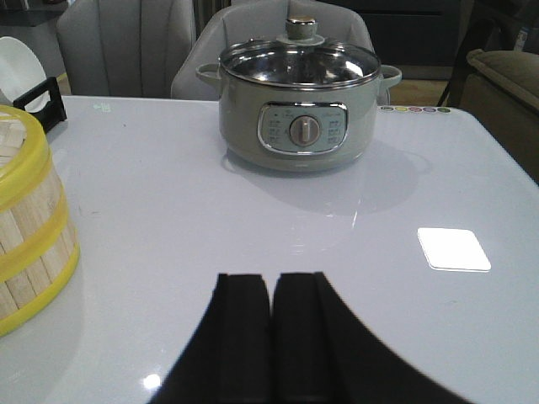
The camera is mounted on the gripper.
With the gripper at the image centre, which of its sides is less likely to bump the steamer basket at pixel (38, 236), left or right?
right

Turning the camera which way, right or left, would fail to move the steamer basket at pixel (38, 236) toward the centre of the frame?
right

